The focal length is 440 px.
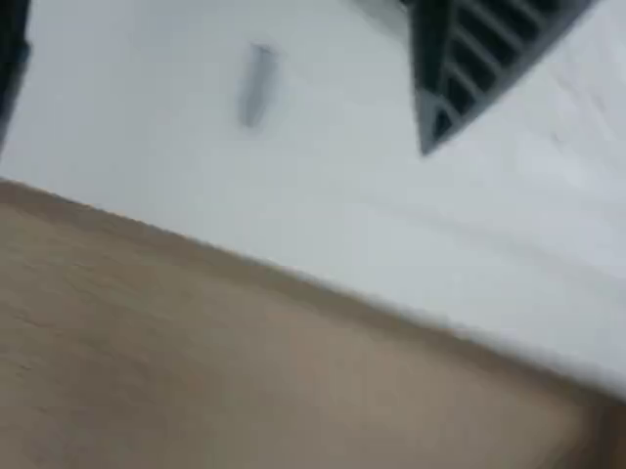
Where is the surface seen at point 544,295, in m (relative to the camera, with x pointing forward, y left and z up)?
(0.287, -0.152, -0.044)

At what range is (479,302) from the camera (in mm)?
285

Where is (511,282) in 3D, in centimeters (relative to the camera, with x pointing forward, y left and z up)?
(28.7, -13.1, -3.6)

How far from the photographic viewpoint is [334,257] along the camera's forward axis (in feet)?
0.934

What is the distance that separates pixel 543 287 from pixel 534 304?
0.041 ft

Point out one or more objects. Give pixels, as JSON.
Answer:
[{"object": "grey sleeve", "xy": [258, 84]}]

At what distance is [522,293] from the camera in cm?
28.7

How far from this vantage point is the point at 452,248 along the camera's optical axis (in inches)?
11.36

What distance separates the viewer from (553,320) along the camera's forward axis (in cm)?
28.6

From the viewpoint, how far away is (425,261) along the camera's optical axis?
0.287 m

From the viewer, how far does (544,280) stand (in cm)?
28.8

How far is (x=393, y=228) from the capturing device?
288 mm
